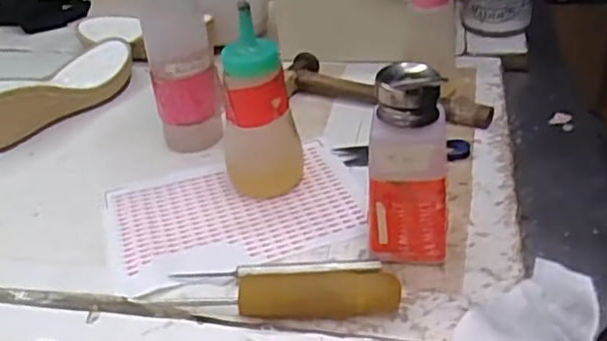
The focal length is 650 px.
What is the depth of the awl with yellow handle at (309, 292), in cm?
43.6
